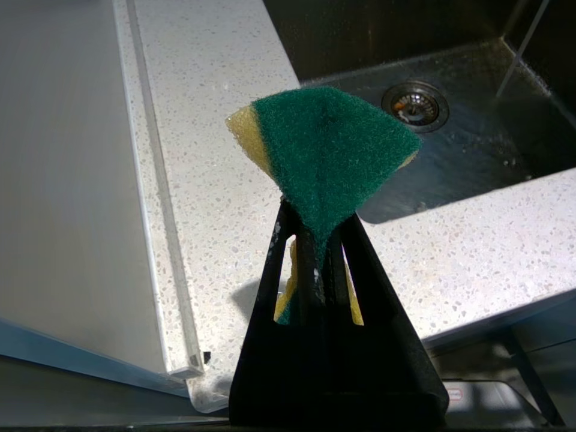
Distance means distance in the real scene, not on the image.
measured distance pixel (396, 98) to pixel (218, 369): 49.3 cm
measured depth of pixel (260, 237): 25.0 cm
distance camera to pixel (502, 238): 27.2 cm
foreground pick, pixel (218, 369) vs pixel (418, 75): Pixel (218, 369)
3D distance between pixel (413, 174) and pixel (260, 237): 33.7 cm
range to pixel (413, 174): 52.3 cm
